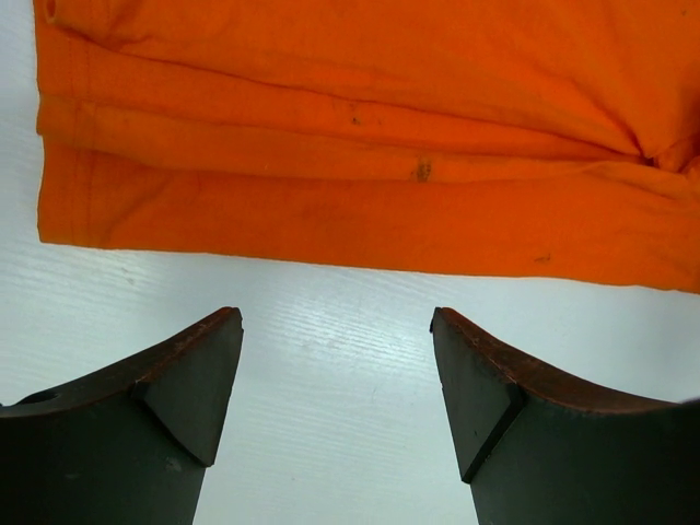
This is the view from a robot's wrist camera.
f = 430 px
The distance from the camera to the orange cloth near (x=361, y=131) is 0.243 m.
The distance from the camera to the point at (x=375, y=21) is 0.225 m.
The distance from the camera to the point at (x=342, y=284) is 0.265 m.
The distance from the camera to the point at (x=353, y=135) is 0.242 m.
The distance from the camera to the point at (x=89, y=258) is 0.221 m.
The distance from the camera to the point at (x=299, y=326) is 0.264 m.
